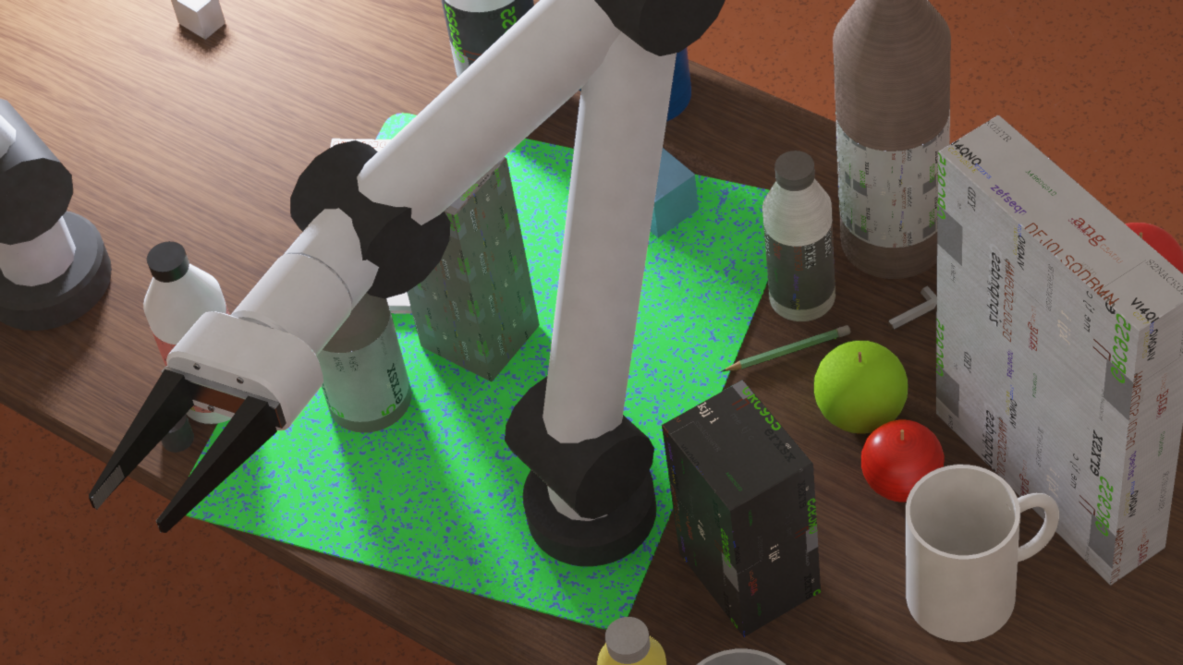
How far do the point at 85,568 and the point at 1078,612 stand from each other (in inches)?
49.44

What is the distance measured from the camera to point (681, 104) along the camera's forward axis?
215.1 cm

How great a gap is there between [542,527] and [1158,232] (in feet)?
1.754

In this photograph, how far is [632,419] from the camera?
6.424 ft

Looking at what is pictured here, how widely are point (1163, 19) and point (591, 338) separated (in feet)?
4.978

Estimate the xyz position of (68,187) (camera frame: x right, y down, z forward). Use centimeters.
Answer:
(-42.0, -11.6, 199.5)

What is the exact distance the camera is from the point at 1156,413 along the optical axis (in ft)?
5.506

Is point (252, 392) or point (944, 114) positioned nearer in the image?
point (252, 392)

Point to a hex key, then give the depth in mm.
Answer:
[916,310], 1988 mm

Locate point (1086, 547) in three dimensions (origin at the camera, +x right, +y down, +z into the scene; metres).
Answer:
(0.363, 0.158, 1.824)

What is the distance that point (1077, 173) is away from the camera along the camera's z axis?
113.43 inches

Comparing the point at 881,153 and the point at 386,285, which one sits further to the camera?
the point at 881,153

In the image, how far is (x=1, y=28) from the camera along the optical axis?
2.313 metres

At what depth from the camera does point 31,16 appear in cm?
231.9

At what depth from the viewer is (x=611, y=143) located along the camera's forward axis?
1.609 meters

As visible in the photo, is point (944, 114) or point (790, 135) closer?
point (944, 114)

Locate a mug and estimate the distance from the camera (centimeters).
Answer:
(967,527), 182.6 centimeters

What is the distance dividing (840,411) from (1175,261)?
0.289 metres

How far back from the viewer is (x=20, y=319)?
206.6cm
